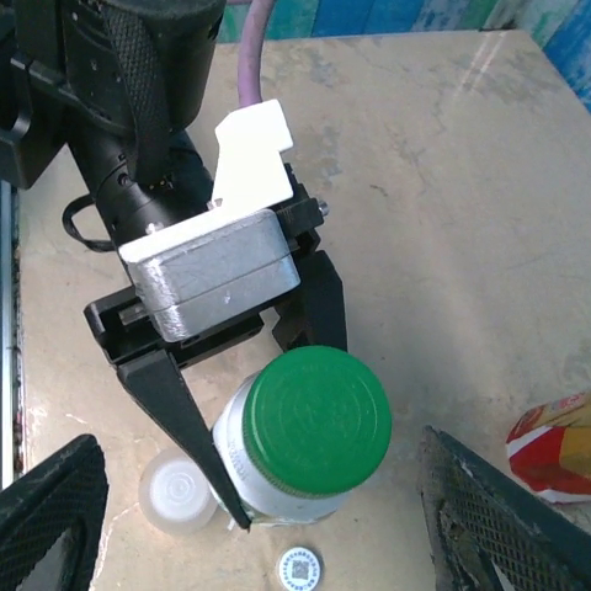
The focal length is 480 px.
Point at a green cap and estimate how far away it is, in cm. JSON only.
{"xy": [318, 411], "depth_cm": 12.7}
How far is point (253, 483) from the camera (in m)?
0.155
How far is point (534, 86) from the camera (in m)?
0.642
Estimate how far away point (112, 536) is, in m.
0.344
